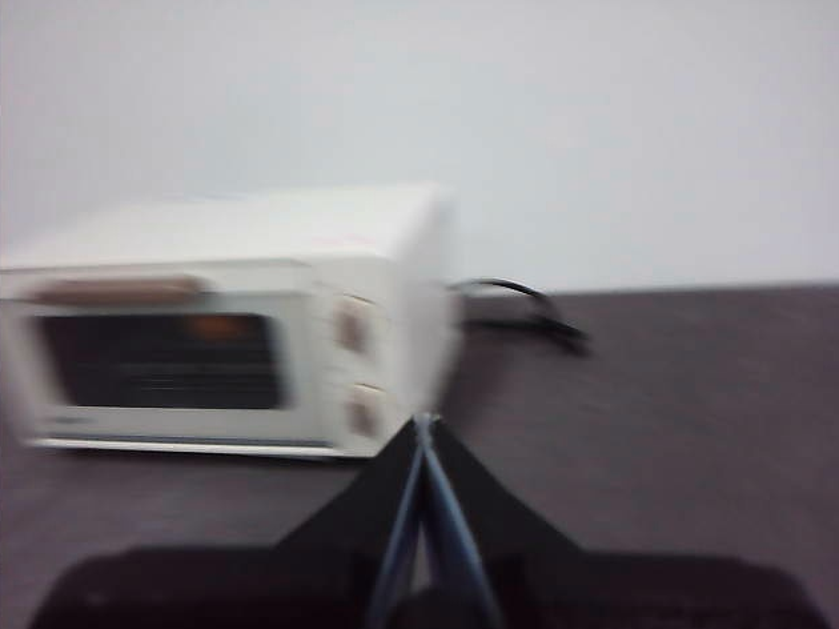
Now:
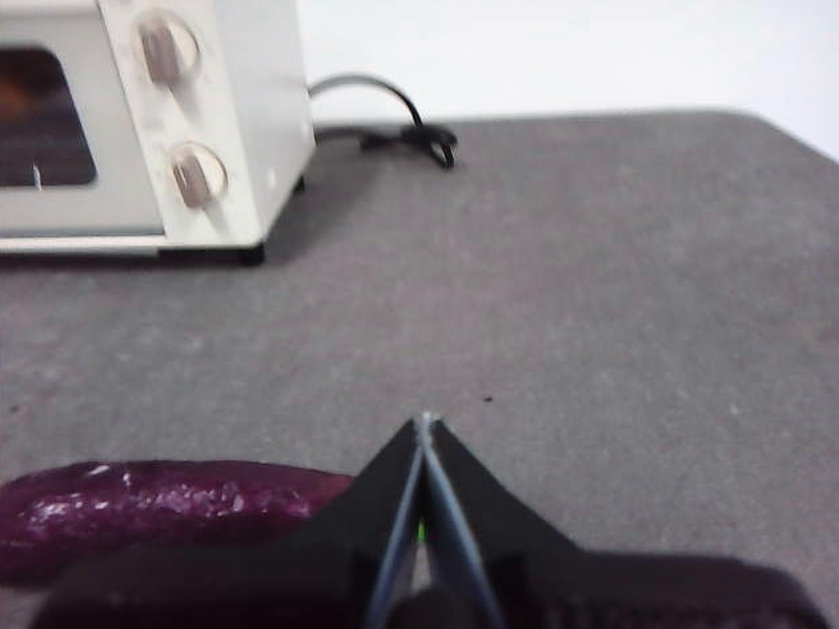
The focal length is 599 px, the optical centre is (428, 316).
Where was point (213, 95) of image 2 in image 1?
[385, 350]
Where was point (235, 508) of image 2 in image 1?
out of view
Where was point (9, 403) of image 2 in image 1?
hidden
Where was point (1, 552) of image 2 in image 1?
out of view
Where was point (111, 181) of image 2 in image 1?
[299, 408]
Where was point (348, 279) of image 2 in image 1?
hidden
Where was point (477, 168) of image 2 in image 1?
[605, 352]
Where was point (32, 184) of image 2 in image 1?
[239, 408]
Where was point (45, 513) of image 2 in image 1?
out of view
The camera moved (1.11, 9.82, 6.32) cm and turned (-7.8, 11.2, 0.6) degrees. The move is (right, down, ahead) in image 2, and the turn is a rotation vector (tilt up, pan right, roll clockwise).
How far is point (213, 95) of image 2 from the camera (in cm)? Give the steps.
Match in image 1: (385, 350)
Lens distortion: small
With the camera's turn undone = (385, 350) rotated by (7.8, -11.2, -0.6) degrees = (264, 269)
Disparity in y = 269 - 95 = 174 px
Pixels from centre = 269 - 316 = -47 px
Depth = (focal length * move down - pixels from centre * move ahead) / disparity = (599 * 9.82 - (-47) * 6.32) / 174 = (5882.18 - (-297.04)) / 174 = 6179.22 / 174 = 35.5 cm
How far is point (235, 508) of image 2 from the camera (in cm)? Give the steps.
Match in image 1: out of view, so can't triangulate
Depth ≈ 22.5 cm
